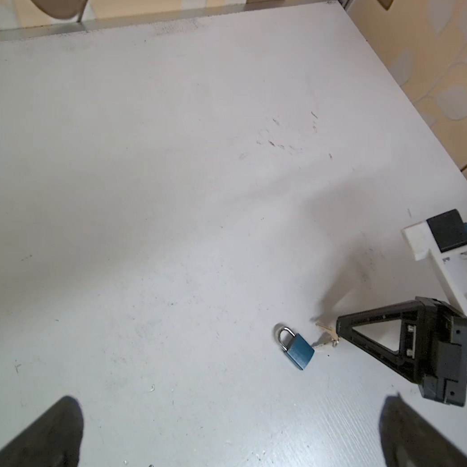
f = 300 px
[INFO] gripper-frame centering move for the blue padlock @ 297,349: Right 7 cm / down 14 cm.
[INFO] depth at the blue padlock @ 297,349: 31 cm.
